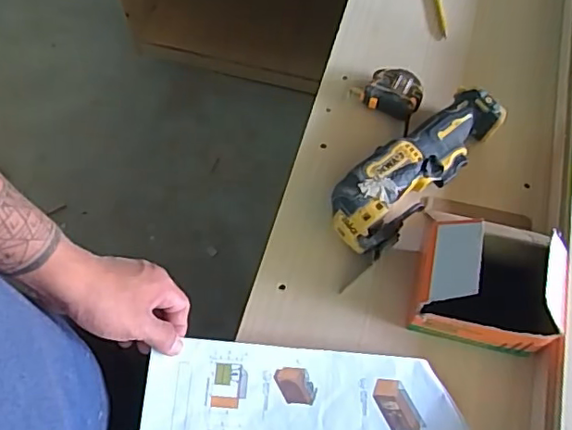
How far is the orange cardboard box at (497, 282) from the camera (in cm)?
55.6
